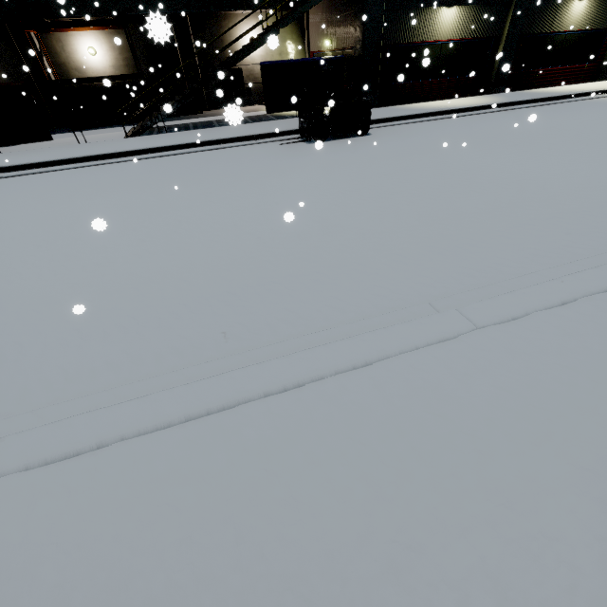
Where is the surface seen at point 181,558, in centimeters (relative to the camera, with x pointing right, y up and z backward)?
(-69, -145, -173)

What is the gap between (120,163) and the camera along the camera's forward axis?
1049 centimetres

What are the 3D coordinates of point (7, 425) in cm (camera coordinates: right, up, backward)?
(-263, -108, -270)

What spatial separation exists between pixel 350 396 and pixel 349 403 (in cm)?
6

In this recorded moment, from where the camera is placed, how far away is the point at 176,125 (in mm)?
15773

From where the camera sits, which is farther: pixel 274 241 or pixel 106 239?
pixel 106 239

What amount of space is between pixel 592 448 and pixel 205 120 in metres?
19.5

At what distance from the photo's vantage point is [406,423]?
2.28m

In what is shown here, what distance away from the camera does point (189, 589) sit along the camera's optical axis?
163cm

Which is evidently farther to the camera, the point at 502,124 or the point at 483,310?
the point at 502,124

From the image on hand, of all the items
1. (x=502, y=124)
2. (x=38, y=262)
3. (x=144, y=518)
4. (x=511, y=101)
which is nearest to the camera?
(x=144, y=518)

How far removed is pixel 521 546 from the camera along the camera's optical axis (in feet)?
5.54

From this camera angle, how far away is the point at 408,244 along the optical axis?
4922 millimetres

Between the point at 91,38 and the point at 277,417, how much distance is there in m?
24.0

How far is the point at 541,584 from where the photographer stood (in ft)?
5.14

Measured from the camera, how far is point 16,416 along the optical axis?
275 cm

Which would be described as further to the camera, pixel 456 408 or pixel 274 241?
pixel 274 241

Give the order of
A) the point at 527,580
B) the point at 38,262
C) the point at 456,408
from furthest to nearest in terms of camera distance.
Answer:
1. the point at 38,262
2. the point at 456,408
3. the point at 527,580

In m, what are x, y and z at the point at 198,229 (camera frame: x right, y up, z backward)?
(-2.02, 1.42, -5.85)

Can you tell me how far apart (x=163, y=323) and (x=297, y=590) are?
302cm

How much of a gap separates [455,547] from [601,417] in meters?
1.54

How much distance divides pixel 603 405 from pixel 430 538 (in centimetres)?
174

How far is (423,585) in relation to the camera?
159cm
